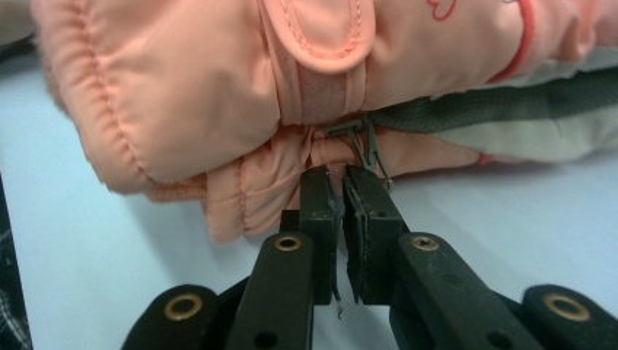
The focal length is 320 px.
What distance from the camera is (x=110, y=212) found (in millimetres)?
155

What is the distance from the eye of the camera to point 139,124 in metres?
0.07

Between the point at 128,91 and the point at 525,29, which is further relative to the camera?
the point at 525,29

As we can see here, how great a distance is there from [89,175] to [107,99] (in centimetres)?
12.2

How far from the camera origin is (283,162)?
0.10 meters

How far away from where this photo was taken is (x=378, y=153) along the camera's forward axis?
0.11 metres

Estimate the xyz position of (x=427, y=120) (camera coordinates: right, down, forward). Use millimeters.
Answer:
(40, -18, 105)

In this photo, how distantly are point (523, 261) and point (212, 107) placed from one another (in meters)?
0.12

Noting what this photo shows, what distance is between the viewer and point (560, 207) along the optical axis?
123 millimetres

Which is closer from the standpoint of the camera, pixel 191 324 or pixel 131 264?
pixel 191 324

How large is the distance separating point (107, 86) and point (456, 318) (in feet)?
0.28

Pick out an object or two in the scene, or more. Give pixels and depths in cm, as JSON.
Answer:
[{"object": "glove", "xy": [219, 72], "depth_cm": 8.0}, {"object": "small grey buckle", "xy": [360, 137], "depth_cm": 10.6}]

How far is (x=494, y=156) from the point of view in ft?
0.35

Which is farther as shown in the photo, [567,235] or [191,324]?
[567,235]

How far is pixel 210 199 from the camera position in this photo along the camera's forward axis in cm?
9.2

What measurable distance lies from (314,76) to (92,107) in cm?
5.4

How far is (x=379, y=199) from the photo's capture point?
8.3cm

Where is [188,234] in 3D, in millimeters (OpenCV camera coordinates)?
(-54, 27, 142)
